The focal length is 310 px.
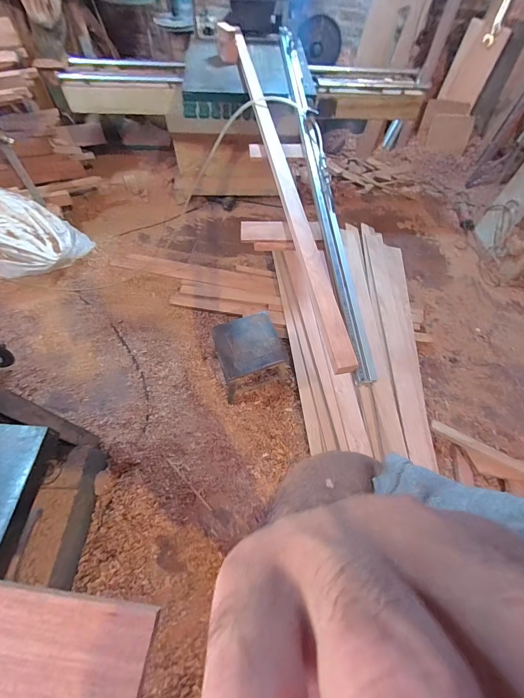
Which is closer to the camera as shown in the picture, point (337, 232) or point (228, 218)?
point (337, 232)

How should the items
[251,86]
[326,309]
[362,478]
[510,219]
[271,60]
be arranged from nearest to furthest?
[362,478] < [326,309] < [251,86] < [271,60] < [510,219]

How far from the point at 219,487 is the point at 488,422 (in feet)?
4.544

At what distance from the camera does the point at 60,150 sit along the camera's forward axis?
1988mm

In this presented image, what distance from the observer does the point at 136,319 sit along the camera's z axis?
176.6 cm

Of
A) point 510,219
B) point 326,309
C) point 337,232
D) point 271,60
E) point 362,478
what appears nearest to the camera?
point 362,478

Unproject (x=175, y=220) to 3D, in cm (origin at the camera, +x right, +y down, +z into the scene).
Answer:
(-61.5, -91.2, 218.7)

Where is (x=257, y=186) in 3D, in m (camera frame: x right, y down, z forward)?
(-0.034, -1.152, 2.181)

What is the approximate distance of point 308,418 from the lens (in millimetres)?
1484

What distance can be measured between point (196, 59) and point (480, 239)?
2098 mm

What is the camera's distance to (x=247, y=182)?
2.150m

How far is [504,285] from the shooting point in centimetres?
208.0

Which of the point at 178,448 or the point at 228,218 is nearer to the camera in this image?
the point at 178,448

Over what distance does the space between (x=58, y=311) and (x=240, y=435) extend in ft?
4.218

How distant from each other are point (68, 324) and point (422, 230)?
246.8 cm

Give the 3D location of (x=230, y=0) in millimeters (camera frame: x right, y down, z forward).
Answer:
(-155, -1727, 1504)

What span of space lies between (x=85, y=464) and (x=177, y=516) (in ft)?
1.376

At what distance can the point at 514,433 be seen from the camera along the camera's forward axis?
1.573 m

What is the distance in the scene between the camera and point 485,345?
186.3 centimetres

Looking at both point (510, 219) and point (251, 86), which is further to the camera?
point (510, 219)

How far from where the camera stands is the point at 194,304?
1803 mm

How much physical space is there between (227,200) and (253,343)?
4.619ft

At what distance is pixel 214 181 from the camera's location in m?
2.171
